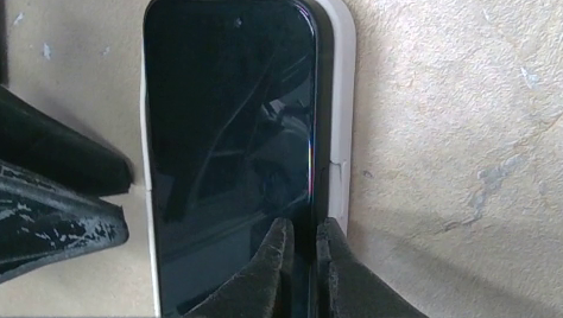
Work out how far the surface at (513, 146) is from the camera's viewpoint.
13.0 centimetres
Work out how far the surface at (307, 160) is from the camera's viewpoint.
13.9 centimetres
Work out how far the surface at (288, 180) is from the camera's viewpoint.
14.5 centimetres
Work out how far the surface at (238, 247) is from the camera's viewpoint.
16.3 centimetres
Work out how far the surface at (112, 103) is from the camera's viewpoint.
21.0 centimetres
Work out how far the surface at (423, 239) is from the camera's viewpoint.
14.9 centimetres
